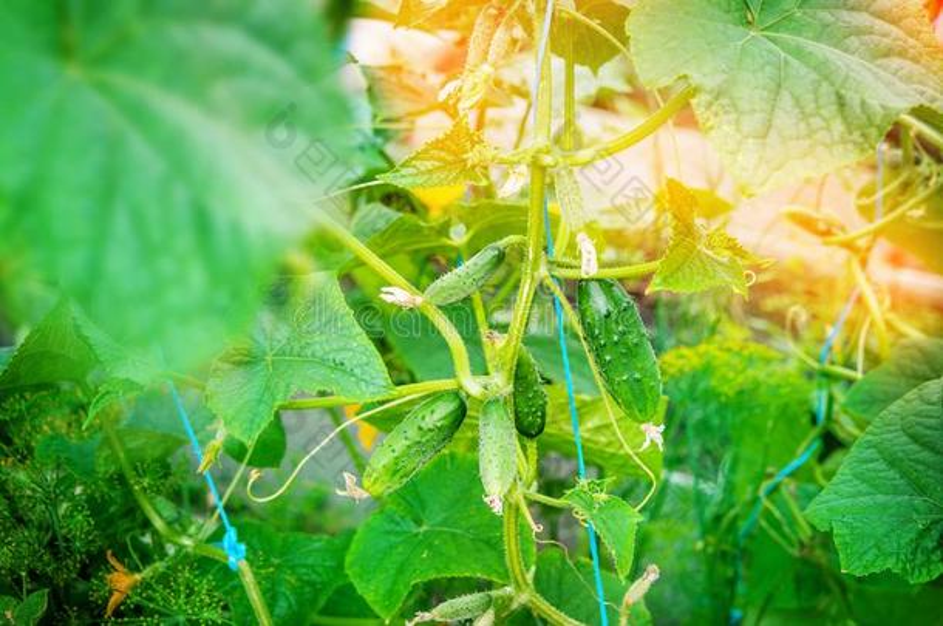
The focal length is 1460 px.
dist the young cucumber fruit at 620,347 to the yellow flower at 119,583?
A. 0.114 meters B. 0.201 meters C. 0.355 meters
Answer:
C. 0.355 meters
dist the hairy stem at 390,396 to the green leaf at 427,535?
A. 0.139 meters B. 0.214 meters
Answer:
B. 0.214 meters
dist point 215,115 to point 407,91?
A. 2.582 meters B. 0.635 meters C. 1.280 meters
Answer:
B. 0.635 meters
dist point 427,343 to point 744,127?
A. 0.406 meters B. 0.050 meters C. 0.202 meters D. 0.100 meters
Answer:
A. 0.406 meters
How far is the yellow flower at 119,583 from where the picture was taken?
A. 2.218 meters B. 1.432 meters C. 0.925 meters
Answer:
C. 0.925 meters
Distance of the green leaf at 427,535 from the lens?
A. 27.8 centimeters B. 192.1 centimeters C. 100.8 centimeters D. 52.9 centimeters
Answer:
C. 100.8 centimeters
